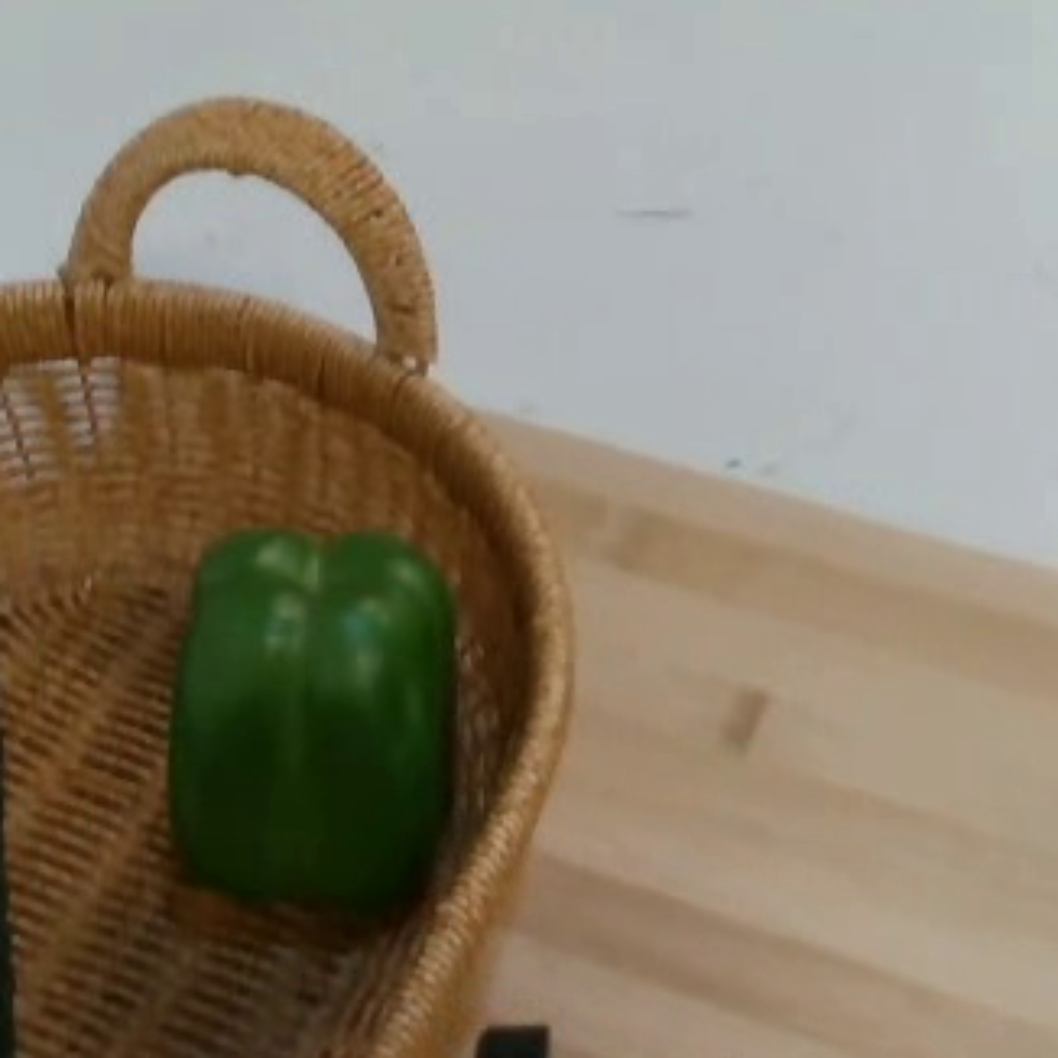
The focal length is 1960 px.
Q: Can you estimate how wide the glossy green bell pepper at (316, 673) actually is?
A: Around 0.065 m across.
